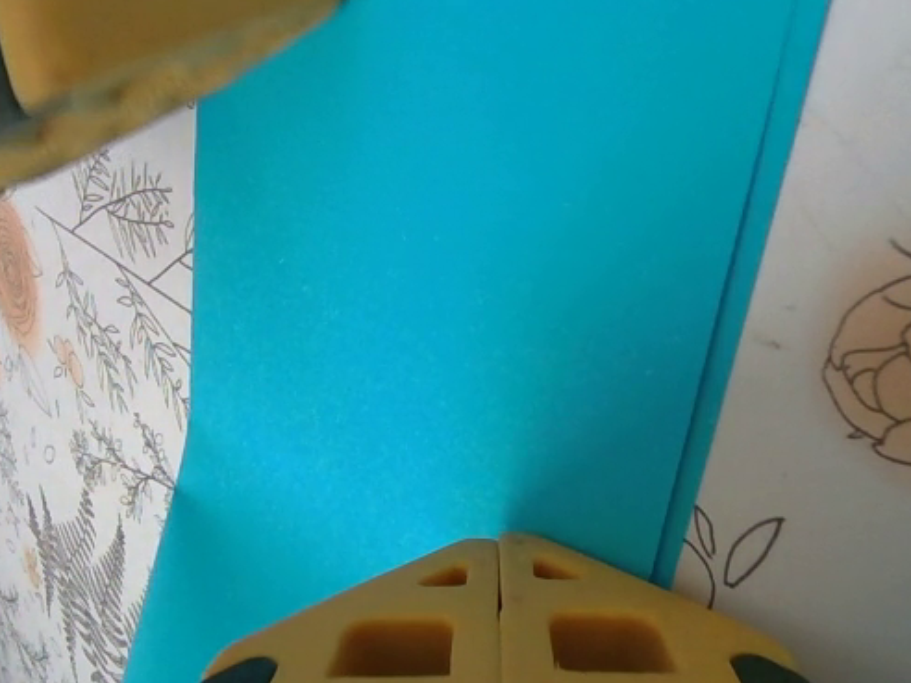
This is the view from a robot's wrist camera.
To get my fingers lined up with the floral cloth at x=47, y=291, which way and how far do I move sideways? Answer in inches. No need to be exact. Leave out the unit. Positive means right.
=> -5
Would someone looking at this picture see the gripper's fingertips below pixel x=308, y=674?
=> no
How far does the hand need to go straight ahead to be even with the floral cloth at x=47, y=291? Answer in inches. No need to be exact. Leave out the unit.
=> 4
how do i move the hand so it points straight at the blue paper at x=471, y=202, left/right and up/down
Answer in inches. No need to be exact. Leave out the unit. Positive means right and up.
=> 0, 2
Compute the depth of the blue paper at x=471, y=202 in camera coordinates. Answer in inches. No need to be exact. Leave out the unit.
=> 3
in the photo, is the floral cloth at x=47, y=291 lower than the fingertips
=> no
